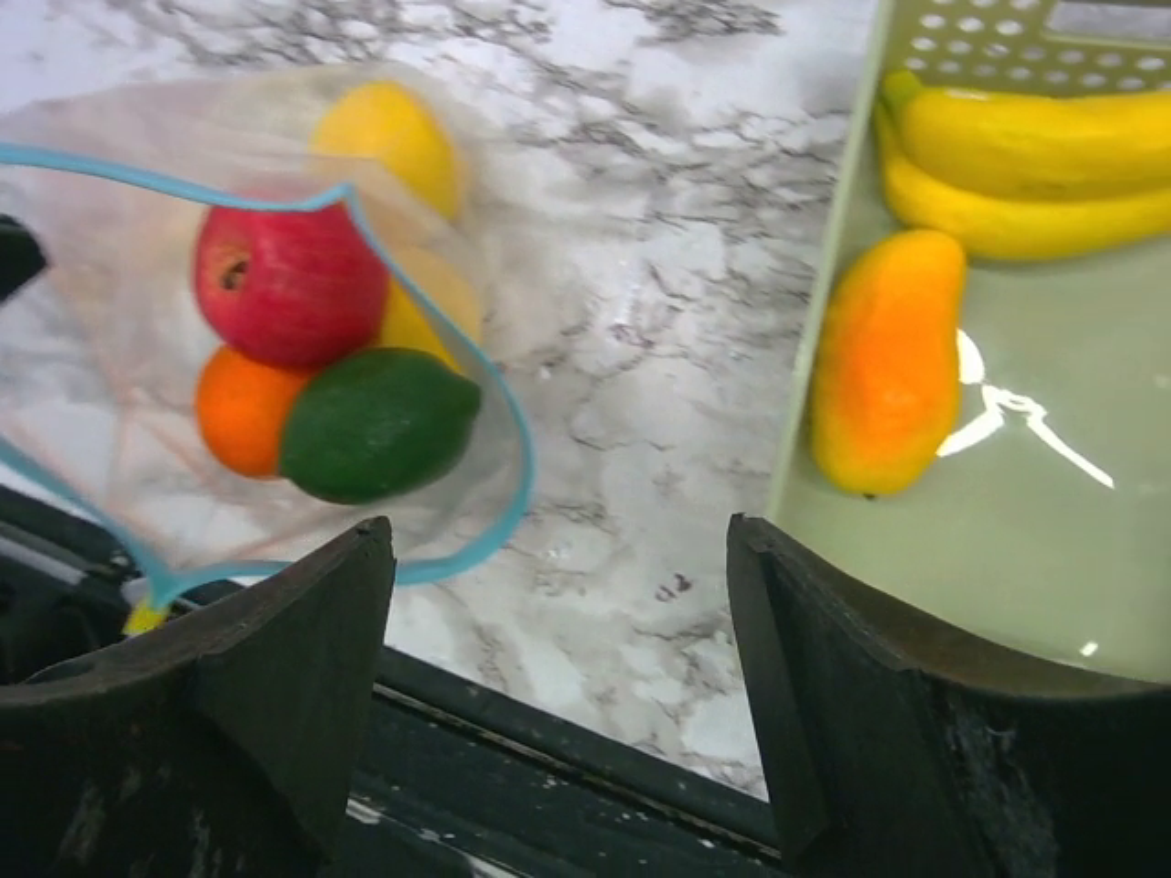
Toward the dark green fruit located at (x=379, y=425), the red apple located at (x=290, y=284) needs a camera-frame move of 1.2 inches to the right, 2.1 inches down and 0.4 inches forward.
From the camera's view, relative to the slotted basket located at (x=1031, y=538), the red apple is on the left.
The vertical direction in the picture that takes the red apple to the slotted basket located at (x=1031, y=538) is down.
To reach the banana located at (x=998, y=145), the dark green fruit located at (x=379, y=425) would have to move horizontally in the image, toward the right.
